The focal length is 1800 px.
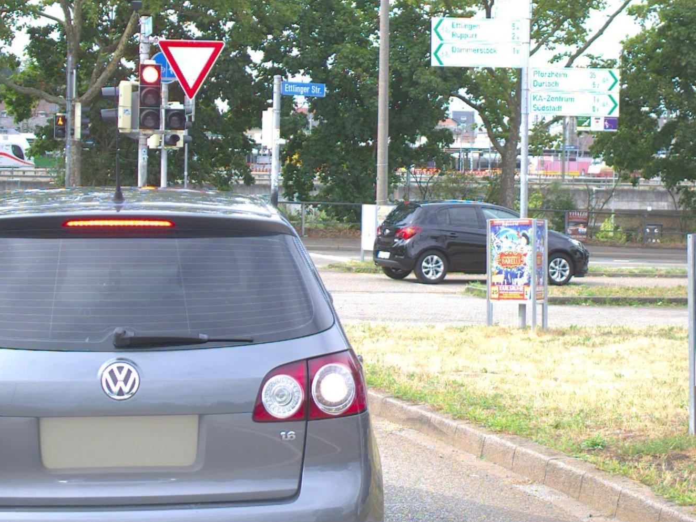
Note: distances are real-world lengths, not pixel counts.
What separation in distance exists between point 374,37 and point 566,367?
103ft

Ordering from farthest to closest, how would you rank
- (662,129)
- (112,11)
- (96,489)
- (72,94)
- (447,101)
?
(662,129)
(447,101)
(72,94)
(112,11)
(96,489)

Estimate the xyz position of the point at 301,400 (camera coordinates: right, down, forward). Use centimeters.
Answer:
(-14, 42, 548)

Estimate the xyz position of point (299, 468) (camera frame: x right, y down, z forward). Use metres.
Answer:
(-0.15, 0.62, 5.46)

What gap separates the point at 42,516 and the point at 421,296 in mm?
23206

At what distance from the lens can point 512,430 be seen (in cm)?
1077

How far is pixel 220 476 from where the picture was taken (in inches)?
214

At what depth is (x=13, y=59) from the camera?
46834 millimetres

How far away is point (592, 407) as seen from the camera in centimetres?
1197

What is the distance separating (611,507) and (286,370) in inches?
146

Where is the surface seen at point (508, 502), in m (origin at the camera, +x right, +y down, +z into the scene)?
(0.82, 1.23, 9.27)

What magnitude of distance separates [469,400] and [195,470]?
6.89 metres

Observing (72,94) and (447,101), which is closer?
(72,94)

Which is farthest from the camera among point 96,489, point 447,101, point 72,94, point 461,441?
point 447,101

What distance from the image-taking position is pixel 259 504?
542cm

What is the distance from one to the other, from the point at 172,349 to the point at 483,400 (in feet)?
19.5

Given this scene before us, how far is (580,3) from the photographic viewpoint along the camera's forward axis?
51.3 meters

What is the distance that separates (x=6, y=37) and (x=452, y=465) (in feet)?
113

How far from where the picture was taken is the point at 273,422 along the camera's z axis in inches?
214

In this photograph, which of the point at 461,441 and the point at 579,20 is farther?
the point at 579,20

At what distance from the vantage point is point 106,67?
4805 cm

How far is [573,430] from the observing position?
35.1 ft

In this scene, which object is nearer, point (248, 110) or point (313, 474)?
point (313, 474)
